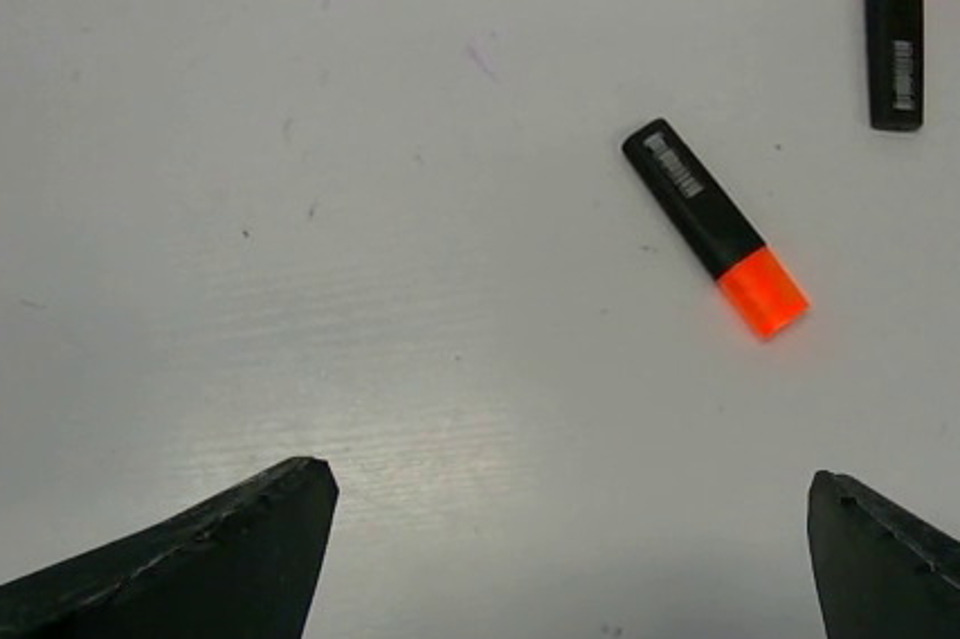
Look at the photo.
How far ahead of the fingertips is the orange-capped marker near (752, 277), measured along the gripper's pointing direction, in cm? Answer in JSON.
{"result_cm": 18.7}

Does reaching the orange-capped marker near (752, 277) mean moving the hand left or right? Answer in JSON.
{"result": "right"}

